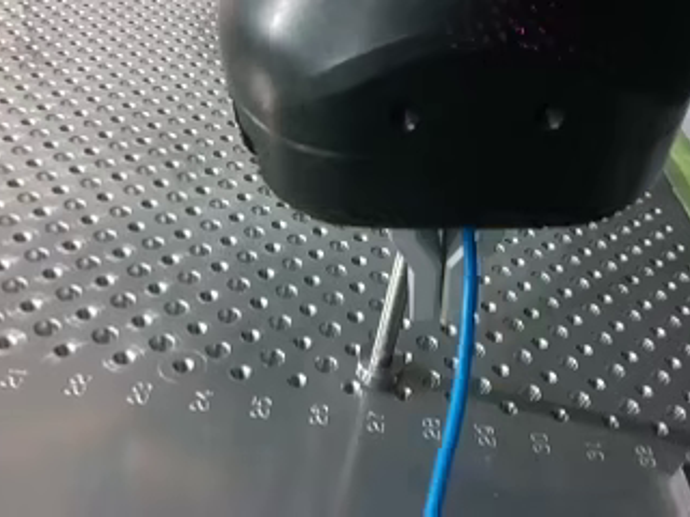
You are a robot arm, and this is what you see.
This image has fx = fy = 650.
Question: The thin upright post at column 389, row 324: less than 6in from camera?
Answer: No.

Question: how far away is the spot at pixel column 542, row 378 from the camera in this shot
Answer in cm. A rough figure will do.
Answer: 26cm.

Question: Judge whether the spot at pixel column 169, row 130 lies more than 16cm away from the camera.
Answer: Yes.

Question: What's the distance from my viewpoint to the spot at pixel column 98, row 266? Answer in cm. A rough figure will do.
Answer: 27cm.

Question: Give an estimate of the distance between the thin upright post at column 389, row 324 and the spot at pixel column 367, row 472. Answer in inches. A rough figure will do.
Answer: 2in.

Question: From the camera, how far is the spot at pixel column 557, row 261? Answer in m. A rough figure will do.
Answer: 0.33m.

